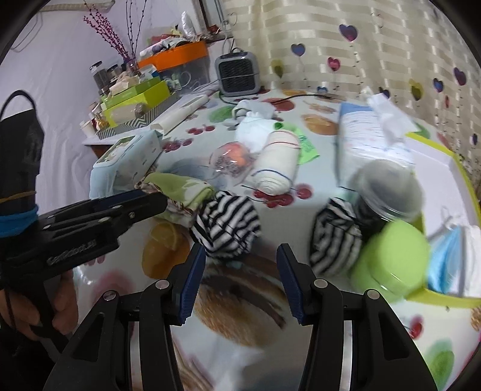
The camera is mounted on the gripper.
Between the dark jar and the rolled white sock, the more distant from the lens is the rolled white sock.
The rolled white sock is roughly 47 millimeters across.
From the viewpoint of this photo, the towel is 194 millimeters away.
